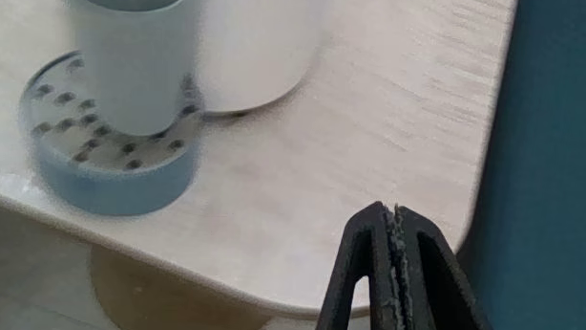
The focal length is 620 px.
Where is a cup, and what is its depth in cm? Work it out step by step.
Location: (154, 20)
Edge pixels: (70, 29), (197, 34)
Span in the image = sqrt((197 - 70)^2 + (34 - 29)^2) = 127 px
True span: about 7.1 cm
Distance from the camera = focal length * true span / span in the image = 620 * 7.1 / 127 = 34.7 cm
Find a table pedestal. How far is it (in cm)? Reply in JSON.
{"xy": [183, 319], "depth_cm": 118.5}
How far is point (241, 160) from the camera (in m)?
0.50
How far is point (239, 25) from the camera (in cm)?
43.3
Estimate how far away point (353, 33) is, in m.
0.61
